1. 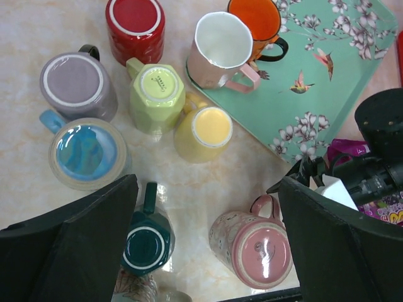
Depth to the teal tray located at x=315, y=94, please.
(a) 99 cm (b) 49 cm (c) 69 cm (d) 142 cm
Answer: (b) 49 cm
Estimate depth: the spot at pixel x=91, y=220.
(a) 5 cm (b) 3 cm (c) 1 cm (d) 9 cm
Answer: (d) 9 cm
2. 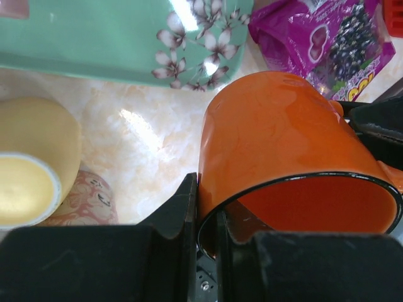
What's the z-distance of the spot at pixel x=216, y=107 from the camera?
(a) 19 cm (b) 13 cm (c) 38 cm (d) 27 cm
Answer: (b) 13 cm
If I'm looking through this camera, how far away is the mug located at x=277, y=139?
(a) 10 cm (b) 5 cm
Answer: (a) 10 cm
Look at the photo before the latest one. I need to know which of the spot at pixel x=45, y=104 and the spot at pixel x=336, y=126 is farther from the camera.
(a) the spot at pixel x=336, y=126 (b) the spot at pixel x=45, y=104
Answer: (a) the spot at pixel x=336, y=126
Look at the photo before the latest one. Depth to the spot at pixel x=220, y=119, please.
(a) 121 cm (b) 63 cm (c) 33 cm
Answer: (c) 33 cm
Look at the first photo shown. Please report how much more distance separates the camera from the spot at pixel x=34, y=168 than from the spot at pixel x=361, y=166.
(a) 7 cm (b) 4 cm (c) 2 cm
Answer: (a) 7 cm
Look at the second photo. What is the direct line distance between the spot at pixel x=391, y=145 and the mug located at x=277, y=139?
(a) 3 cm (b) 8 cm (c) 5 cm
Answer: (b) 8 cm
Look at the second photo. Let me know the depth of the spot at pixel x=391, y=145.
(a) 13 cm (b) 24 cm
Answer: (a) 13 cm
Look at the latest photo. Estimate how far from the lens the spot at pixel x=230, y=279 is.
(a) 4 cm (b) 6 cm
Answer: (b) 6 cm
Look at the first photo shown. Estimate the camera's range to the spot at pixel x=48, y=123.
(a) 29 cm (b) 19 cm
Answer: (a) 29 cm
